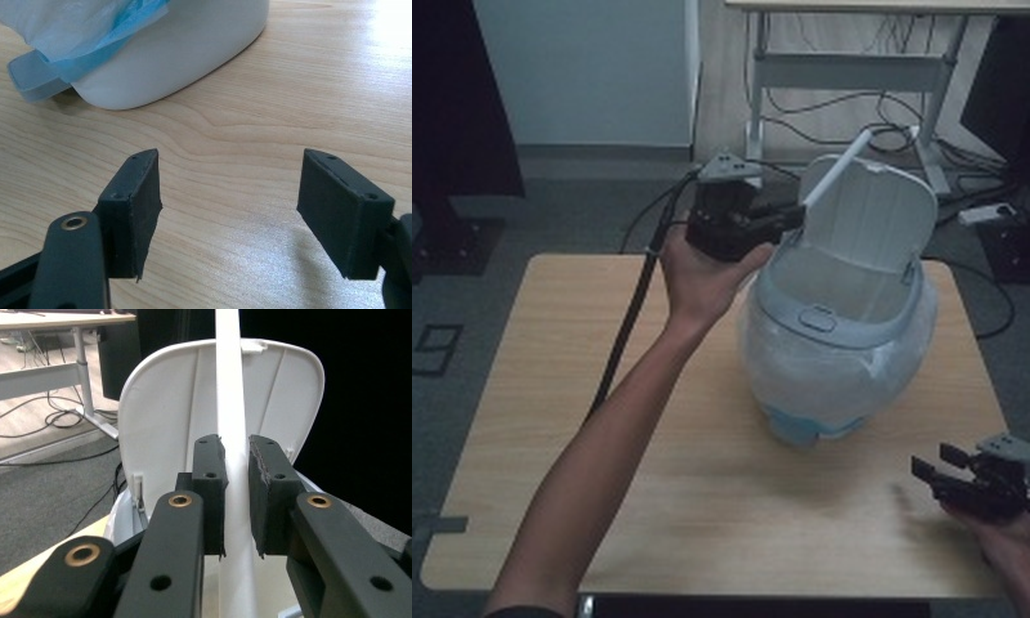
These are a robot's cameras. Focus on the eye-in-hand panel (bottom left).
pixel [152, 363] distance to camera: 167 millimeters
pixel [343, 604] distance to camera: 50 millimeters
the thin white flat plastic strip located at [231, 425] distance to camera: 119 millimeters
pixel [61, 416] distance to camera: 1928 millimeters
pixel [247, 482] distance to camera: 106 millimeters
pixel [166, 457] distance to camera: 214 millimeters
